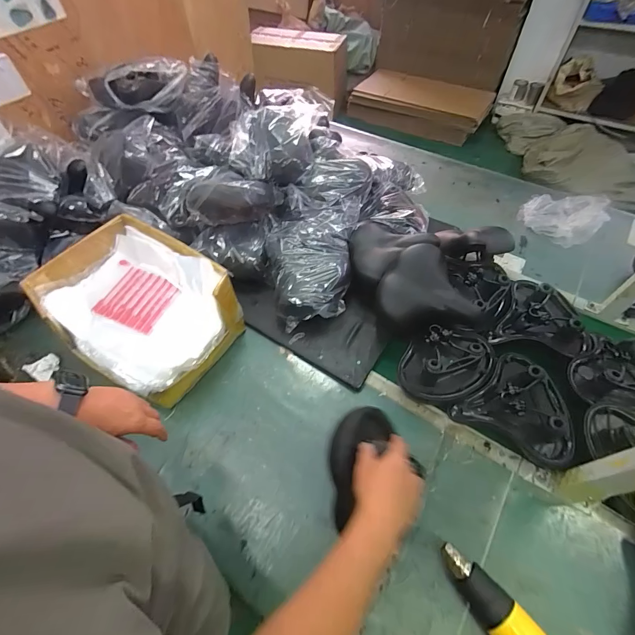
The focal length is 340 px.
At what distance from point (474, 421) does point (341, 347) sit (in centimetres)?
36.0

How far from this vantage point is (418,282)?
33.66 inches

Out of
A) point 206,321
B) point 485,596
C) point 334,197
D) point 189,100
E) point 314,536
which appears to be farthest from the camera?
point 189,100

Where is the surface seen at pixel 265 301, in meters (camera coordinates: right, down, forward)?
(-0.157, -0.050, 1.026)

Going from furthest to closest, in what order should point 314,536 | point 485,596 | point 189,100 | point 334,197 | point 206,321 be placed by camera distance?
1. point 189,100
2. point 334,197
3. point 206,321
4. point 314,536
5. point 485,596

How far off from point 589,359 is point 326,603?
0.82 meters

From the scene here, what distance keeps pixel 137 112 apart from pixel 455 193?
1141mm

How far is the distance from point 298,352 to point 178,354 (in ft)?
1.00

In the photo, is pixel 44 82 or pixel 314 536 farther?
pixel 44 82

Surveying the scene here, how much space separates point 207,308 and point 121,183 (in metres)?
0.51

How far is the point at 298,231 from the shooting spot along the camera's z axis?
0.98m

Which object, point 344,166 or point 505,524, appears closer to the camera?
point 505,524

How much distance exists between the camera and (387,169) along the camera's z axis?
1.21m

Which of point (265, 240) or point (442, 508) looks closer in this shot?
point (442, 508)

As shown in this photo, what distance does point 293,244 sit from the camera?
960 mm

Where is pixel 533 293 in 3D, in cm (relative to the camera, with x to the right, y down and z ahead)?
(60.1, -6.6, 93.9)

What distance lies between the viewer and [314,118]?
1452 millimetres

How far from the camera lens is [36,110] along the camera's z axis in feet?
3.41

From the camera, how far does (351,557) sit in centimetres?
39.6

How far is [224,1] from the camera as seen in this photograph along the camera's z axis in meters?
1.40

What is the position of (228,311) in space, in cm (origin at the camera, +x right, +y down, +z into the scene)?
(-22.0, -1.5, 83.6)

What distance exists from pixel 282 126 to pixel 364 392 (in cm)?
80.3

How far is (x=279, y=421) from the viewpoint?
0.81 meters
